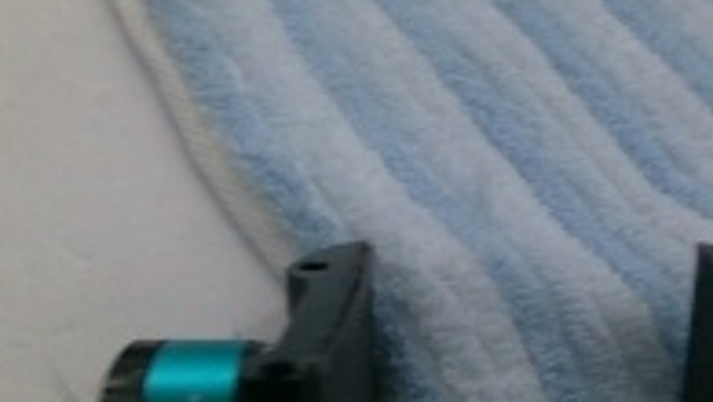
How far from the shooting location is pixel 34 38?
5.96 inches

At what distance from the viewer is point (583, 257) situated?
101 millimetres

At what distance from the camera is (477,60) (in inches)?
5.18

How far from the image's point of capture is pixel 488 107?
4.86 inches

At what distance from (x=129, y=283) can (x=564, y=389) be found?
0.066 meters

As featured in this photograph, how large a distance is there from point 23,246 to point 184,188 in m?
0.025

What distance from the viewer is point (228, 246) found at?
0.124 metres

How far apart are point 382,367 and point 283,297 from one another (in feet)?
0.080

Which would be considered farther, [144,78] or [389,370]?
[144,78]

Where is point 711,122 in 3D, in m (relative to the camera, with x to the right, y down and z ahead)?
(0.057, -0.013, 0.122)

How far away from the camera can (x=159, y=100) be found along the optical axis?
5.59 inches

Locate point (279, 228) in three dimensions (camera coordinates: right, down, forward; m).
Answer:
(-0.010, 0.004, 0.115)

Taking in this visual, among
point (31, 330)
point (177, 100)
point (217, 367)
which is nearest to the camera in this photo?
point (217, 367)

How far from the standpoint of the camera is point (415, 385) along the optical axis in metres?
0.092

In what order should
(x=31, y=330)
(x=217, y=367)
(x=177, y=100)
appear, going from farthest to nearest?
(x=177, y=100) → (x=31, y=330) → (x=217, y=367)

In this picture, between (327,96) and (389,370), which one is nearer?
(389,370)

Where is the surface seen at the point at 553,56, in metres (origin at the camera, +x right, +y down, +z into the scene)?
(0.033, -0.024, 0.133)

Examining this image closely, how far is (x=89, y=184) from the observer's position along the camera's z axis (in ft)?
0.433

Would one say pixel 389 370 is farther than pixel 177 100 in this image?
No

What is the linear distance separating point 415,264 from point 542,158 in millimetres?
29

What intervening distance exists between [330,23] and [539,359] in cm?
7.3

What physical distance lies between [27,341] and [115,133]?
3.8 centimetres

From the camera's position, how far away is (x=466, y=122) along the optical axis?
121 mm
